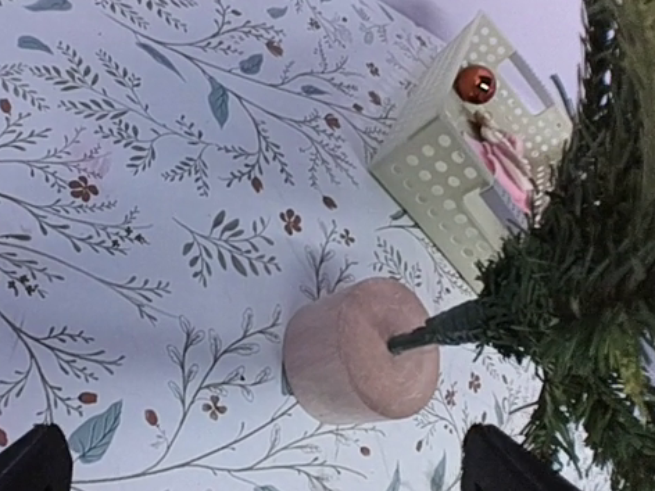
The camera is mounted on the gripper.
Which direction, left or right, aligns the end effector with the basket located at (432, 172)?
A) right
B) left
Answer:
A) right
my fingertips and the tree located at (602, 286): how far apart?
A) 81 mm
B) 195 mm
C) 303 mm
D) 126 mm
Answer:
A) 81 mm
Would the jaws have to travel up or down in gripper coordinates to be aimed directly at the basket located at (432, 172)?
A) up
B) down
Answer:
B) down
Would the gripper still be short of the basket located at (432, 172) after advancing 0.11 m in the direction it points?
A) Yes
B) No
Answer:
A) Yes
